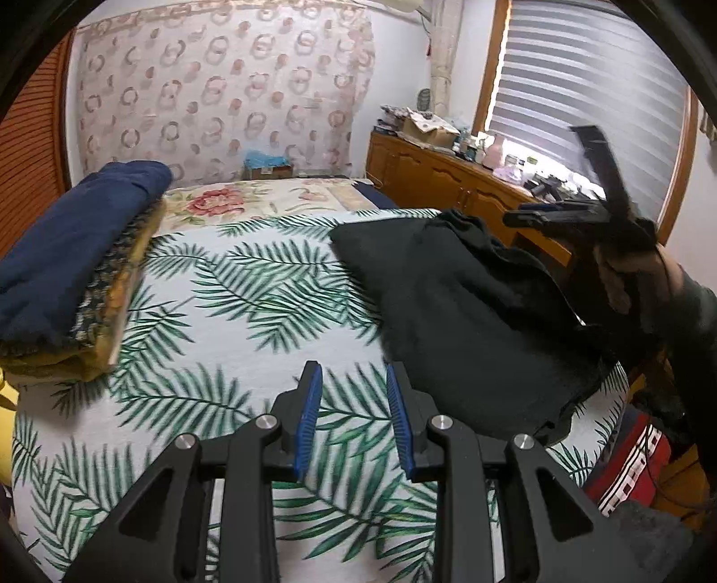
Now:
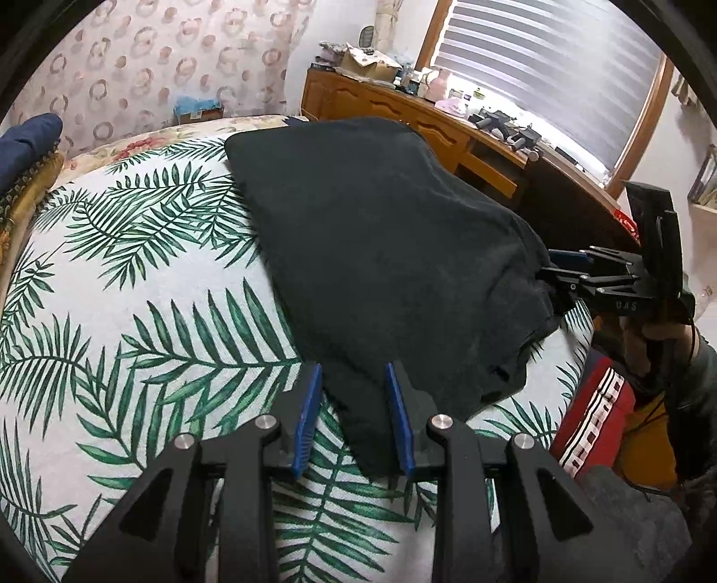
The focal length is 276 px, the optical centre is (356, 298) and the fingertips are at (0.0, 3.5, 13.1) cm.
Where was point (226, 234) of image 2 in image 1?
[360, 317]
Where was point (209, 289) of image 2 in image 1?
[356, 361]
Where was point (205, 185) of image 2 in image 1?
[329, 268]
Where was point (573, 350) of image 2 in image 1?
[609, 408]
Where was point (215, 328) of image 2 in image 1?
[366, 391]
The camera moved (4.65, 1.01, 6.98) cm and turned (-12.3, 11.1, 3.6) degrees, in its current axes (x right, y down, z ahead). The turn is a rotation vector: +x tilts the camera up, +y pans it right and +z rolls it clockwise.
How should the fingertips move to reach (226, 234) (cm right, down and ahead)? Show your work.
Match in image 1: (360, 317)
Lens distortion: too large to triangulate
Estimated depth ≈ 17.7 cm
Right of the camera ≈ -9.2 cm
Down from the camera ≈ -4.5 cm
From the fingertips = (right, down, depth) − fingertips = (-9.2, -4.5, 17.7) − (0.0, 3.5, 13.1) = (-9.2, -8.0, 4.6) cm
Between the fingers? no
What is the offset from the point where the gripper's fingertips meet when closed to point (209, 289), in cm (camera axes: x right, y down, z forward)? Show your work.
Match in image 1: (356, 361)
Lens distortion: too large to triangulate
Estimated depth ≈ 14.6 cm
Right of the camera ≈ -8.7 cm
Down from the camera ≈ -0.6 cm
From the fingertips = (right, down, depth) − fingertips = (-8.7, -0.6, 14.6) − (0.0, 3.5, 13.1) = (-8.7, -4.1, 1.5) cm
Between the fingers? no
